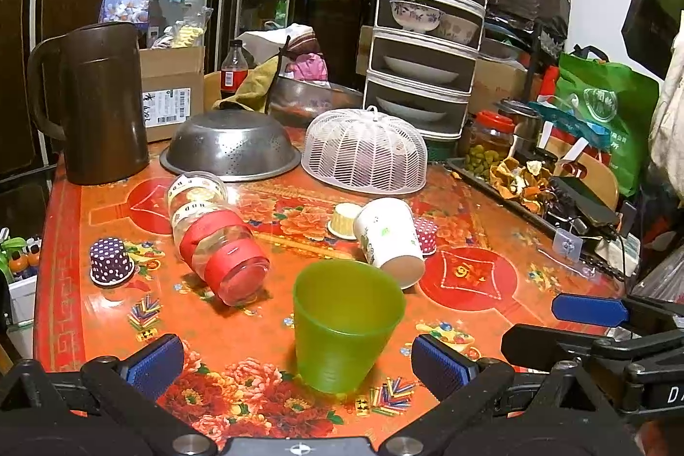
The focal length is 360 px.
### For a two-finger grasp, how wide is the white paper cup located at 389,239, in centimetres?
Best guess: 6.0 centimetres.

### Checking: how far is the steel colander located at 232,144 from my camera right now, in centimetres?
Depth: 55.0 centimetres.

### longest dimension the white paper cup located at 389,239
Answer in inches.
close to 3.9 inches

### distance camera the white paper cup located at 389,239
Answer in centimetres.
It's roughly 34.7 centimetres from the lens.

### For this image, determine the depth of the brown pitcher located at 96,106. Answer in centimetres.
About 46.0 centimetres from the camera.

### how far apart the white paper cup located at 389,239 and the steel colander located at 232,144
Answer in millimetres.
323 millimetres or so.

